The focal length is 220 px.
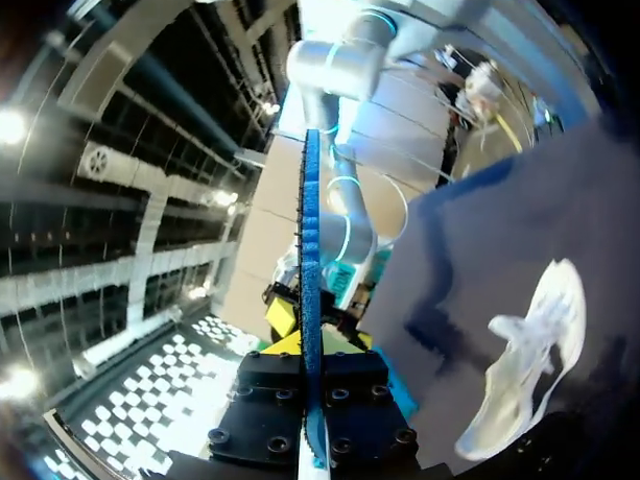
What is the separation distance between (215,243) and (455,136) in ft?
25.014

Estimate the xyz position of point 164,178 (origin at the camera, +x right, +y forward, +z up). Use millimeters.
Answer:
(-3818, 4316, 1547)

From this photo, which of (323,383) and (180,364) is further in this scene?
(180,364)

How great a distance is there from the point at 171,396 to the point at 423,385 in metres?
7.796

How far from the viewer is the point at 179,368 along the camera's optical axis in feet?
17.279

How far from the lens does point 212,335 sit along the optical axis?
22.436 ft

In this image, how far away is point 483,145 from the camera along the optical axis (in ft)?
4.967

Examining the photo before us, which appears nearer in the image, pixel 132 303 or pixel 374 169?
pixel 374 169

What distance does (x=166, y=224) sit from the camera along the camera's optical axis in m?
4.955

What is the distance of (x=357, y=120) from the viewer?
7.004 feet

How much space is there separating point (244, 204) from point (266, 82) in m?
4.325

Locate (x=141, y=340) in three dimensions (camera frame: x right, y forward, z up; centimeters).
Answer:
(-579.2, 484.9, -324.3)

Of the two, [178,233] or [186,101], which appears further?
[178,233]

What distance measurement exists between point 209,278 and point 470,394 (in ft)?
27.982

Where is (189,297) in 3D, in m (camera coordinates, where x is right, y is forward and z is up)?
(-4.926, 7.100, -2.169)

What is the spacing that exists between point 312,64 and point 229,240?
25.472ft

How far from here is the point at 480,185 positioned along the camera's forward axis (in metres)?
0.489

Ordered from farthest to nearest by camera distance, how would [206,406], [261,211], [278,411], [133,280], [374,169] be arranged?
[206,406], [133,280], [261,211], [374,169], [278,411]

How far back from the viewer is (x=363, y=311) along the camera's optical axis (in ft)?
5.993

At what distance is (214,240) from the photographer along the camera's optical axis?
7352 millimetres

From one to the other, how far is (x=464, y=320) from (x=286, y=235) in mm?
2098

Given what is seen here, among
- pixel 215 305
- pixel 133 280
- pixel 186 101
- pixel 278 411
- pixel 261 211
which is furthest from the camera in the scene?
pixel 215 305

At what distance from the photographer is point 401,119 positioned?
7.017ft
